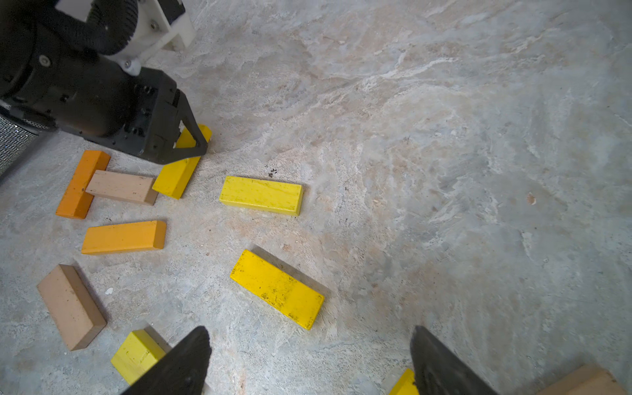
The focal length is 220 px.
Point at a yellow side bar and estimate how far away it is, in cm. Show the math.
Location: (264, 195)
Opposite edges: (222, 188), (301, 200)
Span in the image = sqrt((301 - 222)^2 + (200 - 188)^2) = 80 px
Physical span ≈ 9.3 cm
Distance = focal length * physical span / span in the image = 220 * 9.3 / 80 = 25.6 cm
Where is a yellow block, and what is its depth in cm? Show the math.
Location: (286, 294)
Opposite edges: (236, 264), (317, 314)
Span in the image = sqrt((317 - 236)^2 + (314 - 264)^2) = 95 px
Physical span ≈ 9.1 cm
Distance = focal length * physical span / span in the image = 220 * 9.1 / 95 = 21.1 cm
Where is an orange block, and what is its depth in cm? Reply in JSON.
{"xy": [75, 202], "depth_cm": 28.2}
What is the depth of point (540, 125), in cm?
23.4
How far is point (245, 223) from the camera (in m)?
0.25
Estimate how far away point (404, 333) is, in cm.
19.4
